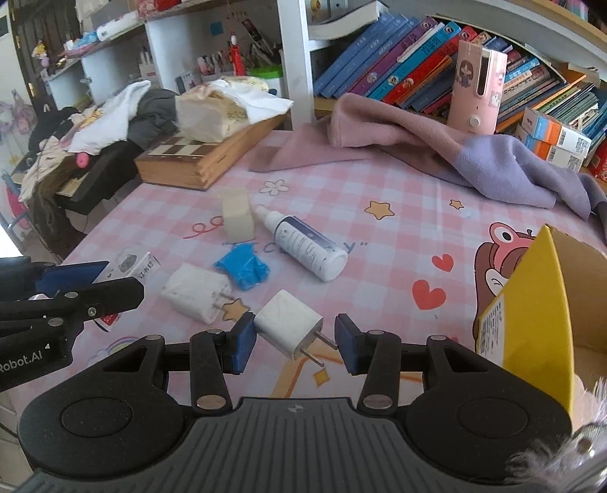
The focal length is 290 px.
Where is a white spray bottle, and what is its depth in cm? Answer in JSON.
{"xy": [307, 247], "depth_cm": 25.8}
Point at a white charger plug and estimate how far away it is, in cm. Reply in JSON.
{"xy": [286, 324], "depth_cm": 13.2}
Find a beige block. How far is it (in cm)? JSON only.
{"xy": [237, 220], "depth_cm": 29.0}
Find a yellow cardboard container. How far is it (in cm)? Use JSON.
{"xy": [531, 303], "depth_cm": 12.6}
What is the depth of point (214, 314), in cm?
24.6
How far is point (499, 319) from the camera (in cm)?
17.1
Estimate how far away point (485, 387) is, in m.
0.054
